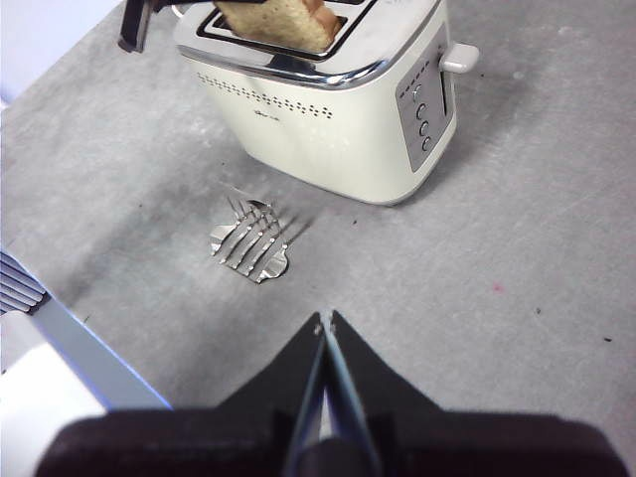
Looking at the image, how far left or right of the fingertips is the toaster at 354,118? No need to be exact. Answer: I'd say 0.02 m right.
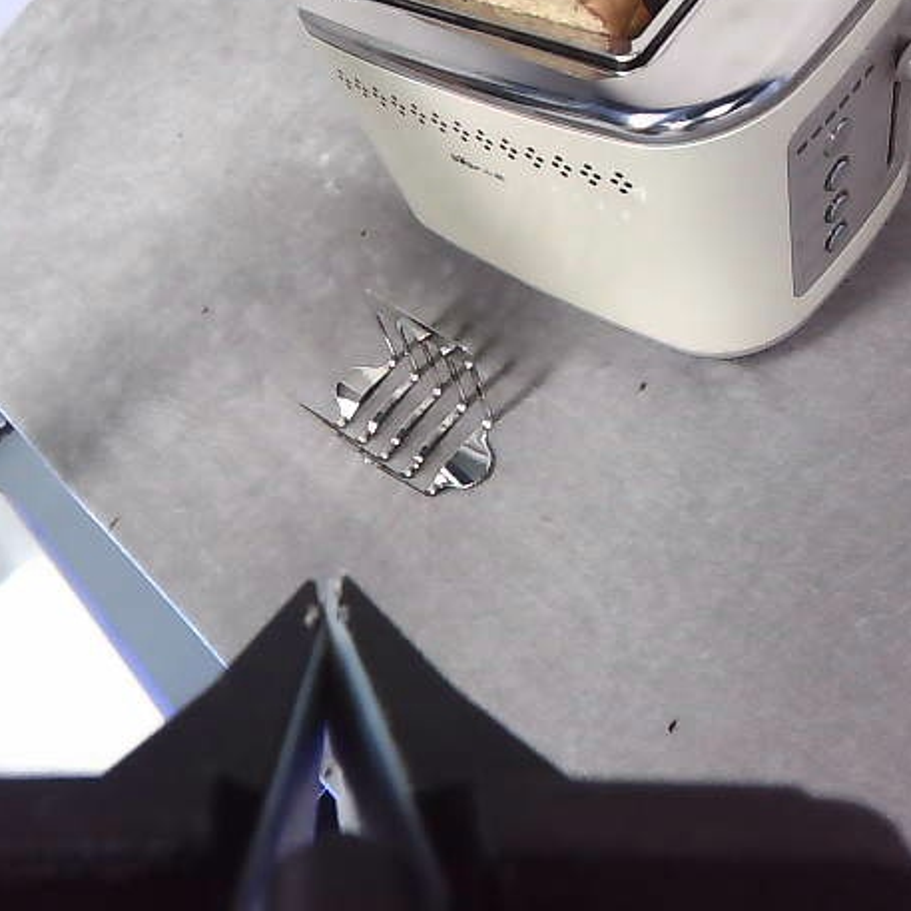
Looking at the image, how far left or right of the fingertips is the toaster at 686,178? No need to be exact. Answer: I'd say 0.13 m right.
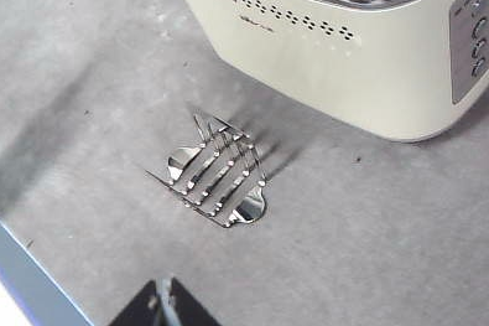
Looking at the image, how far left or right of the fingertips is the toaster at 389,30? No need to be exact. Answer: I'd say 0.13 m right.
